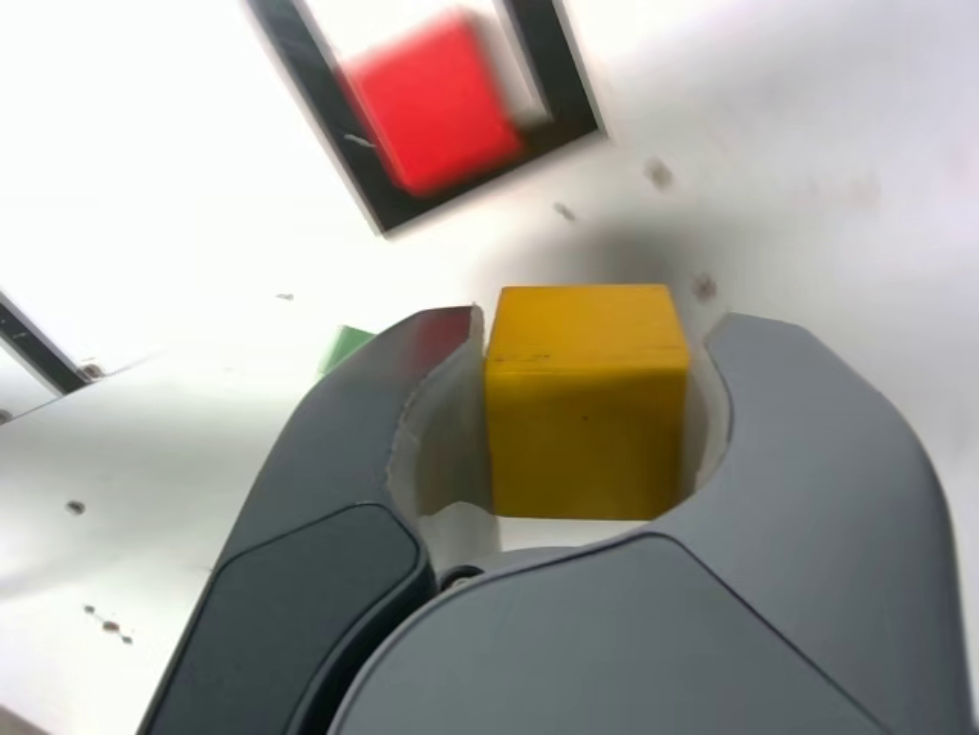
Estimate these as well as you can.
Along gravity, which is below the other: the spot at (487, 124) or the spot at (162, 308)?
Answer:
The spot at (162, 308).
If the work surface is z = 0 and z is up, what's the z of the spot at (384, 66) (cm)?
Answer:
4.1 cm.
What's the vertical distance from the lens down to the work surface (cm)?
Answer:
23.6 cm.
